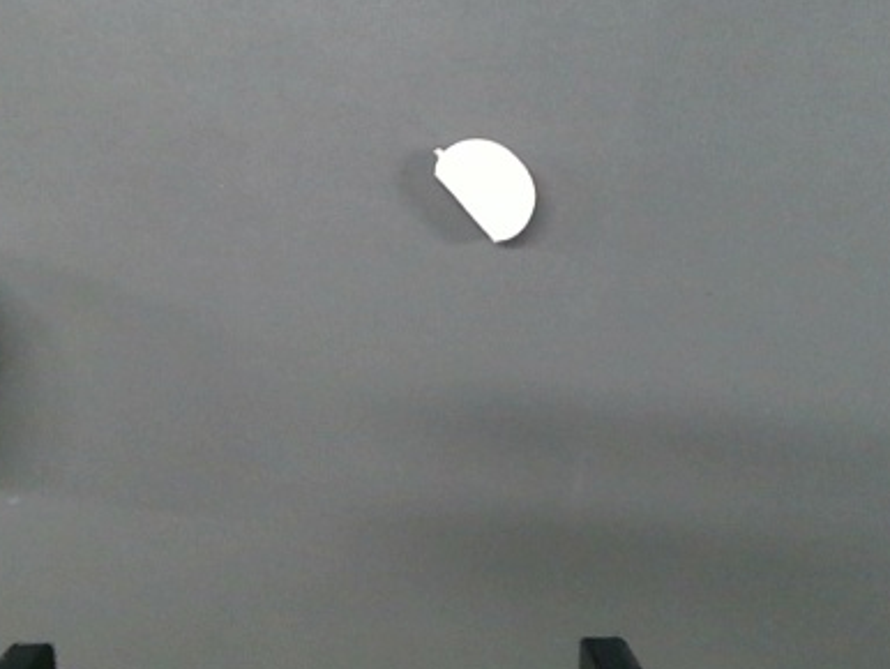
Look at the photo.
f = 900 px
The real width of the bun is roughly 46 millimetres.
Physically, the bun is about 65 millimetres in length.
